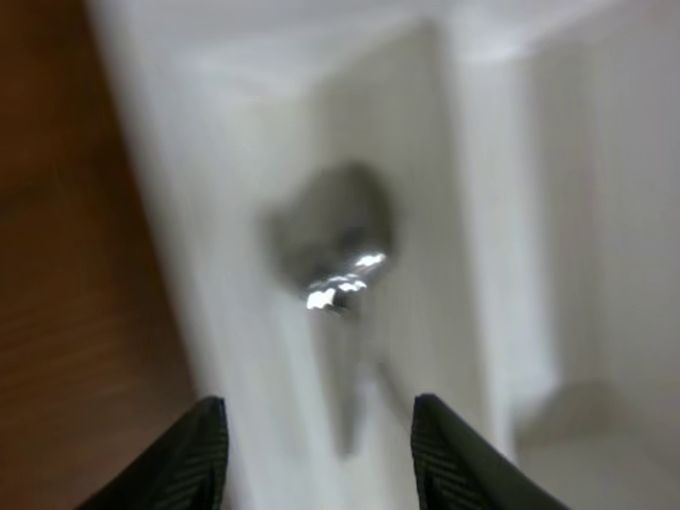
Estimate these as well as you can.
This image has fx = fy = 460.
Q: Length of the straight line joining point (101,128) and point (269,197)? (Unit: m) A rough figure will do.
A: 0.07 m
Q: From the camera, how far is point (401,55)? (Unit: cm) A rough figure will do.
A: 15 cm
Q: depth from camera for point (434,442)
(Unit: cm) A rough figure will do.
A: 8 cm
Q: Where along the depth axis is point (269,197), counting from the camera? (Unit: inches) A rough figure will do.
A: 7 in
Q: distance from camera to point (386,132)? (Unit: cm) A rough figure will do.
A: 18 cm
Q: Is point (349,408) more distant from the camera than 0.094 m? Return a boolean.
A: true
